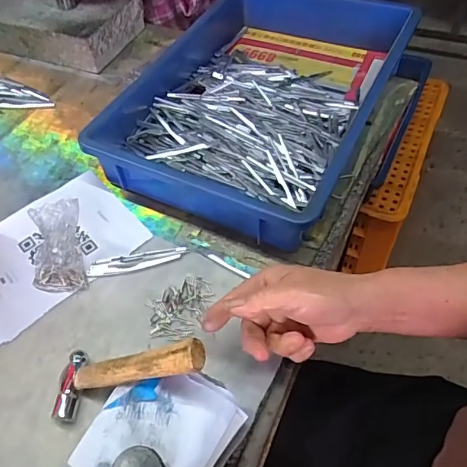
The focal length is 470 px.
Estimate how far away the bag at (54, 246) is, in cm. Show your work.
Opposite edges: (58, 199), (65, 292)
True span ~ 9.9 cm
Span in pixels = sqrt((65 - 58)**2 + (292 - 199)**2) = 93 px
Distance from the camera = focal length * true span / span in pixels = 470 * 9.9 / 93 = 50.0 cm
